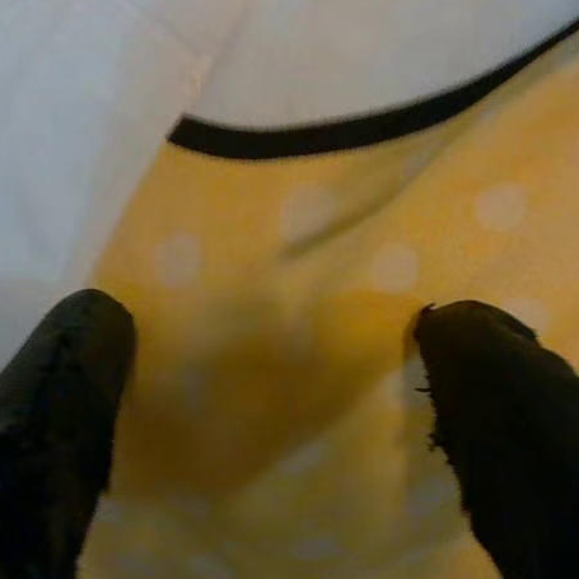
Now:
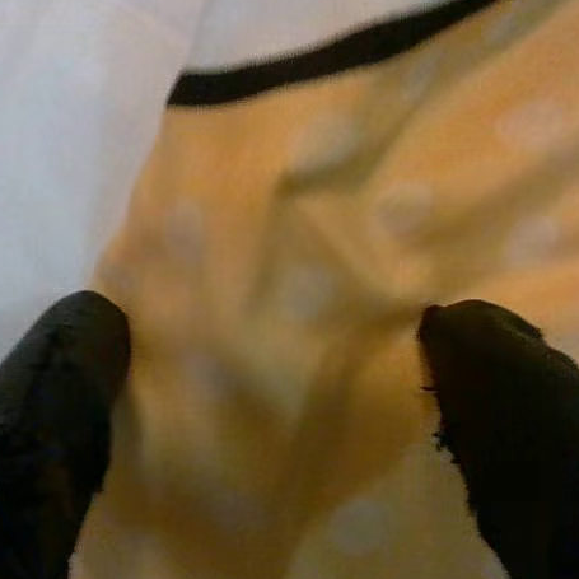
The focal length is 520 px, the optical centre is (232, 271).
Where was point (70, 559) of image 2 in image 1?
on the gripper
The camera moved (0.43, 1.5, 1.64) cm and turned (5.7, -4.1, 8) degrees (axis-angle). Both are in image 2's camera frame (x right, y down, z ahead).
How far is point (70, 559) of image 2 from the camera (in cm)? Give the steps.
Match in image 1: it moves with the camera, so can't triangulate
Depth ≈ 7.0 cm
